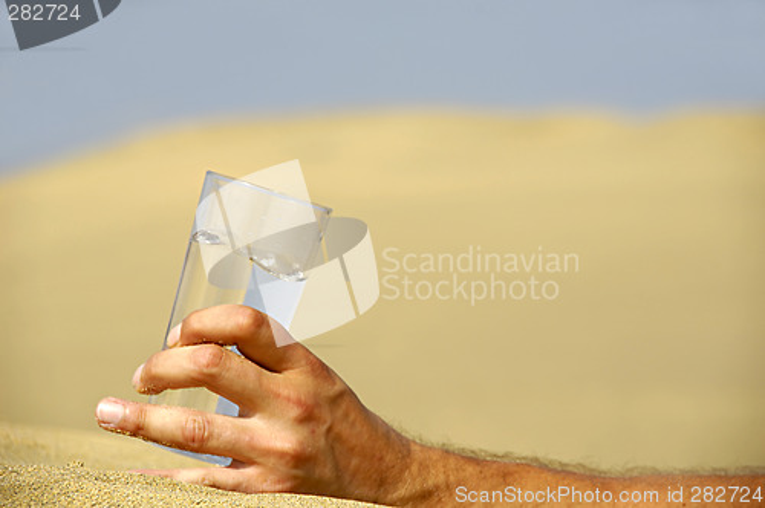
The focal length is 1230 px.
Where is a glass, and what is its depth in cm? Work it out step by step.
Pixel: (242, 263)
Opposite edges: (175, 450), (270, 190)
Span in the image = sqrt((270 - 175)^2 + (450 - 190)^2) = 277 px
Real span: about 14.0 cm
Distance = focal length * real span / span in the image = 1230 * 14.0 / 277 = 62.2 cm
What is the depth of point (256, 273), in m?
0.632
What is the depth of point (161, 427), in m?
0.595
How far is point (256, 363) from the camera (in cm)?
62.0
